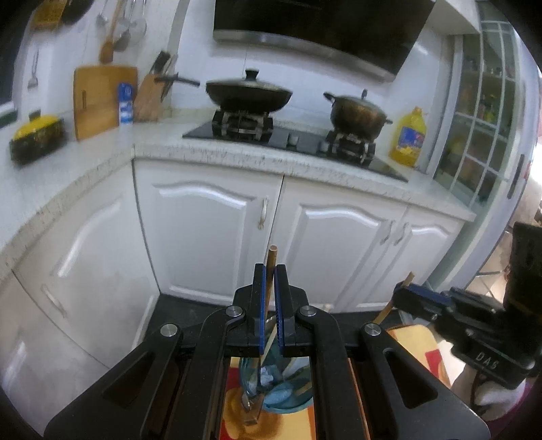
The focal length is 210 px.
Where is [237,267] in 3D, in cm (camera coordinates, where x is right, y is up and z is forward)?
(-11.2, -16.9, 74.9)

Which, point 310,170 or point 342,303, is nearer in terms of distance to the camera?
point 310,170

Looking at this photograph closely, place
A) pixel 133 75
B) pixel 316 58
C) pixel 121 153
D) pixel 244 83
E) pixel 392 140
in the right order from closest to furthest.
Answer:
1. pixel 121 153
2. pixel 244 83
3. pixel 133 75
4. pixel 316 58
5. pixel 392 140

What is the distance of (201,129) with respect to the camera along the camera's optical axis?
0.62 m

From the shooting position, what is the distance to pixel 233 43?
0.73m

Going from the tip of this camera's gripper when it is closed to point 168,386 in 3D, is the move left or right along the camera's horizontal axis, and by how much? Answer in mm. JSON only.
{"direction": "left", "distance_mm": 31}

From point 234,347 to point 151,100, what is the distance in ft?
3.16

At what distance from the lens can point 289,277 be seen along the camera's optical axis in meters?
0.78

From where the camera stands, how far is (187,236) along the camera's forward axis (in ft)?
2.19

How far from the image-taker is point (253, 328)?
2.80 inches

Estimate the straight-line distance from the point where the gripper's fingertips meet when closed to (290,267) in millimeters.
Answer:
638

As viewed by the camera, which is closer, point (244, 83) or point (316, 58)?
point (244, 83)

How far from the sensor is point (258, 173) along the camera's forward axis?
54.3 centimetres

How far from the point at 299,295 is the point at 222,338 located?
0.04 metres

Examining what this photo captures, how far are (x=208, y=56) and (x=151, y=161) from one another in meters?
0.70

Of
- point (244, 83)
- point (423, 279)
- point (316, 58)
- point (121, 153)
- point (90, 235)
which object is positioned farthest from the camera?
point (423, 279)

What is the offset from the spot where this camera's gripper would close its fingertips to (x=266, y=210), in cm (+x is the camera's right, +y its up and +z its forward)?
(-0.5, 6.8, 46.2)

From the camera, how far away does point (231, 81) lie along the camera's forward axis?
53.7 centimetres

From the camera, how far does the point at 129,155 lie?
0.45 meters

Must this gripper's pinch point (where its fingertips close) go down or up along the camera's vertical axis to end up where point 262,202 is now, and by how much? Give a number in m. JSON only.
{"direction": "up", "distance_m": 0.090}

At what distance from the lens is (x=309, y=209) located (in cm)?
61.2

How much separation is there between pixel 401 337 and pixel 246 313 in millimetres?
535

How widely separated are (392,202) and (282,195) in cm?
36.5

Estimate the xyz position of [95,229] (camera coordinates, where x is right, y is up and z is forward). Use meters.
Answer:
(-0.421, -0.019, 0.379)

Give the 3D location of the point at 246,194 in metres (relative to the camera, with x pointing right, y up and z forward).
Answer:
(-0.061, 0.077, 0.578)

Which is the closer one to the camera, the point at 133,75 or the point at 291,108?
the point at 133,75

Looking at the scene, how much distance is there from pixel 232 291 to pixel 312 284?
13.22 inches
